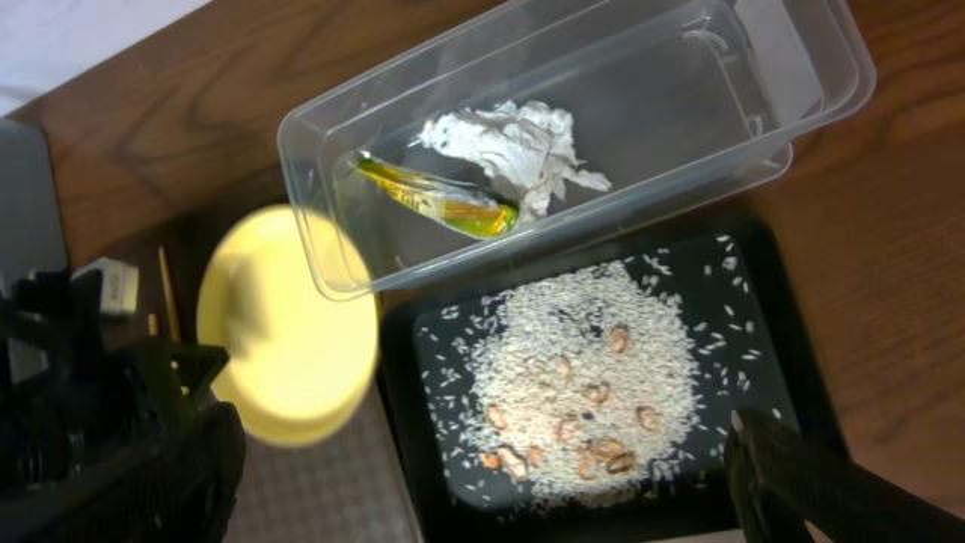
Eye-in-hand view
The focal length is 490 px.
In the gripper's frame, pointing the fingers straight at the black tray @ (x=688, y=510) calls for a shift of 141 millimeters to the right and 213 millimeters down.
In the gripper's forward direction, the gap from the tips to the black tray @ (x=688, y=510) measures 160 millimeters.
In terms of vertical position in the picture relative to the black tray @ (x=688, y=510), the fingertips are further up.
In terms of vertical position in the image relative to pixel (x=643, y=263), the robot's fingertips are further down.
